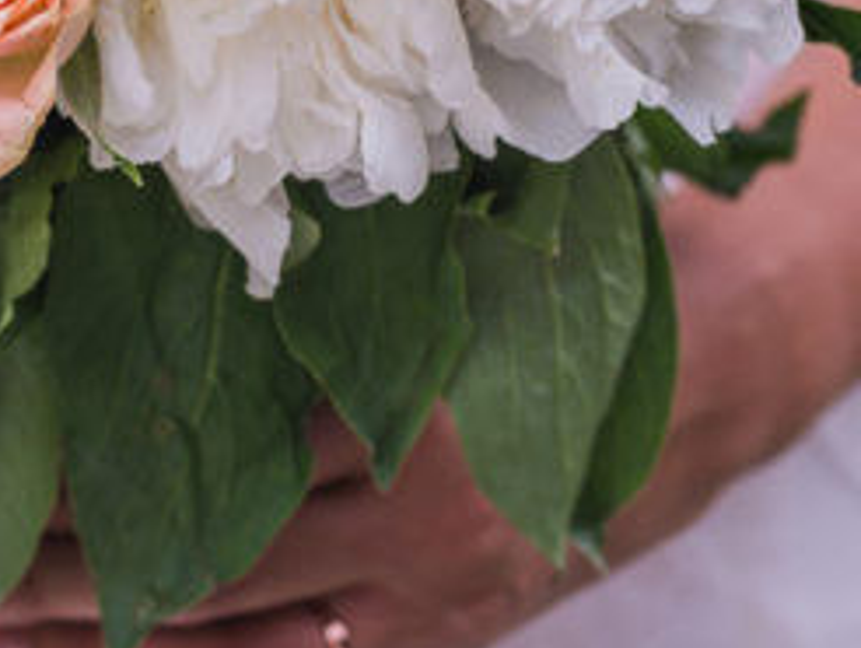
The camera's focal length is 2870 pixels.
the green leaf at <166, 404> depth from viewpoint: 53.8 cm.
true width of the green leaf at <166, 404>: 4.7 cm.
